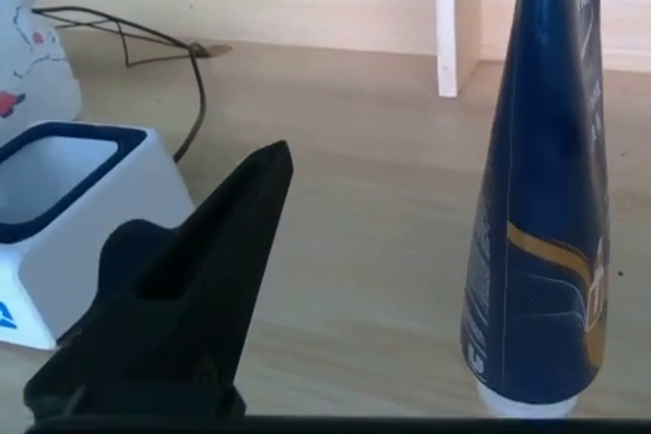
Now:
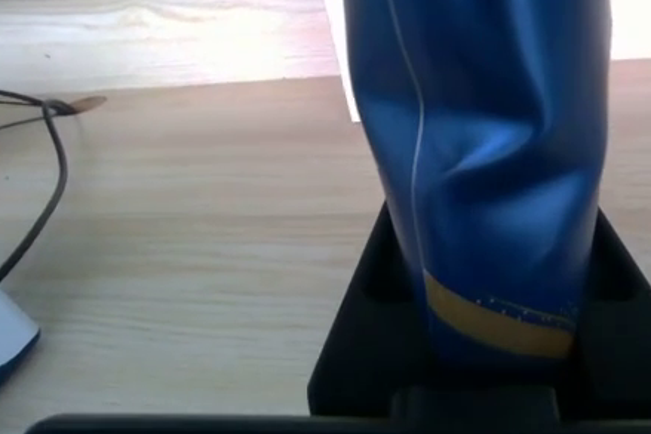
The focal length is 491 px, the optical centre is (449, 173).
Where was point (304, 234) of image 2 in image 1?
[390, 176]
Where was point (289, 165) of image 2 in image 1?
[382, 122]
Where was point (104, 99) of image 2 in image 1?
[230, 48]
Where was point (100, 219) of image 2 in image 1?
[230, 141]
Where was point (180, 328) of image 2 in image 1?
[291, 226]
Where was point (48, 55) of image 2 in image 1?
[192, 6]
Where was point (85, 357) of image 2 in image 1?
hidden
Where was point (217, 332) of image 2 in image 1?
[319, 234]
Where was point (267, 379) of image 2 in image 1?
[355, 270]
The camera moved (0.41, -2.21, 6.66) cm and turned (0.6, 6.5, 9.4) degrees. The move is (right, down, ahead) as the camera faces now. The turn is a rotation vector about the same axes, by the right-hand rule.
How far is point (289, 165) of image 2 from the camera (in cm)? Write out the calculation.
Same point in image 1: (382, 122)
Lens distortion: small
Without the rotation = (382, 122) rotated by (-0.6, -6.5, -9.4) degrees = (317, 143)
Disparity in x = 317 - 289 = 28 px
Pixels from centre = 317 - 449 = -132 px
Depth = (focal length · move right - pixels from centre · move ahead) / disparity = (491 · 0.41 - (-132) · 6.66) / 28 = (201.31 - (-879.12)) / 28 = 1080.43 / 28 = 38.6 cm
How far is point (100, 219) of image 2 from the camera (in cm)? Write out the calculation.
Same point in image 1: (230, 141)
Lens distortion: small
Without the rotation = (230, 141) rotated by (-0.6, -6.5, -9.4) degrees = (158, 187)
Disparity in x = 158 - 100 = 58 px
Pixels from centre = 158 - 449 = -291 px
Depth = (focal length · move right - pixels from centre · move ahead) / disparity = (491 · 0.41 - (-291) · 6.66) / 58 = (201.31 - (-1938.06)) / 58 = 2139.37 / 58 = 36.9 cm
